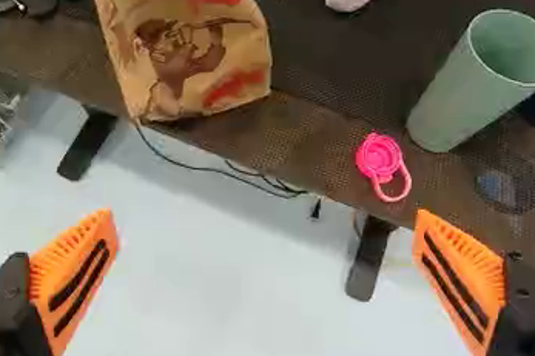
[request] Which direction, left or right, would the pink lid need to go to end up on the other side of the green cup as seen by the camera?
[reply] Right.
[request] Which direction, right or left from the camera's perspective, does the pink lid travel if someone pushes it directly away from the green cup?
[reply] Left.
